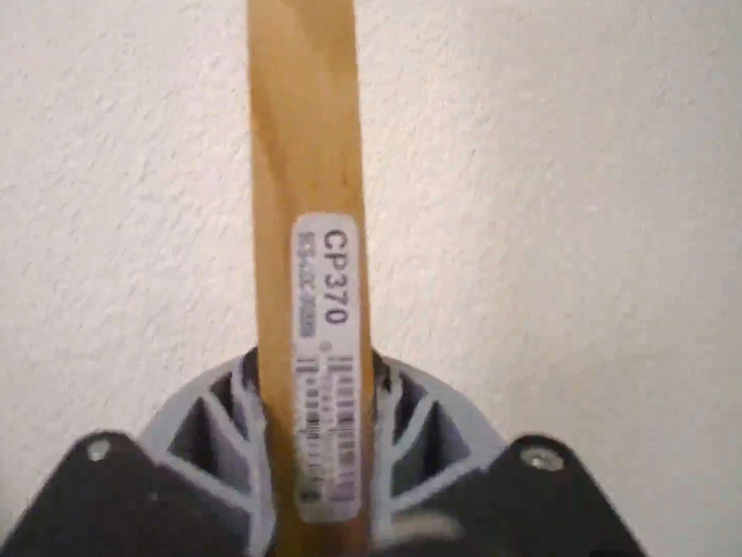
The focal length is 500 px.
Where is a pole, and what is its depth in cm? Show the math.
Position in the image: (297, 32)
Edges: (251, 157), (362, 151)
Size in the image = √((362 − 251)² + (157 − 151)²) = 111 px
Physical size ≈ 1.9 cm
Distance from the camera = focal length × physical size ÷ size in the image = 500 × 1.9 ÷ 111 = 8.6 cm
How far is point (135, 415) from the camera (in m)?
0.211
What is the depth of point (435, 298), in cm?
22.2
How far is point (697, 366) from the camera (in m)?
0.218
